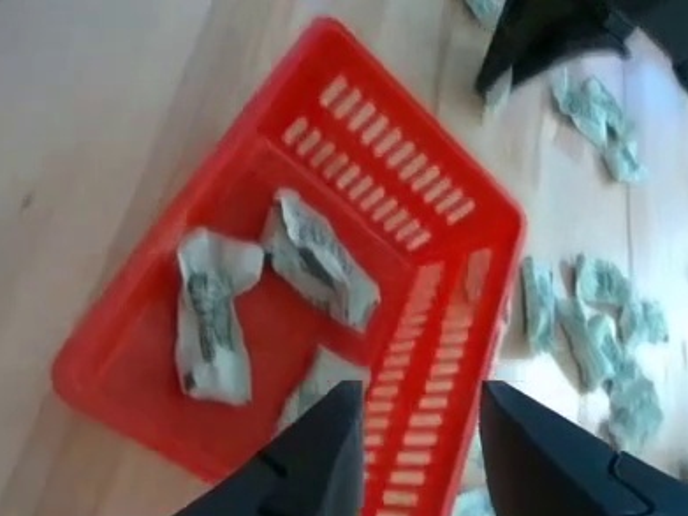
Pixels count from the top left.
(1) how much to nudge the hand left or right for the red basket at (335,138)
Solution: 2.8 cm left, more or less.
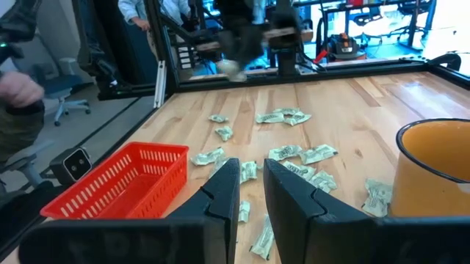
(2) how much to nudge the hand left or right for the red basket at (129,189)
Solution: 16.7 cm left, more or less.
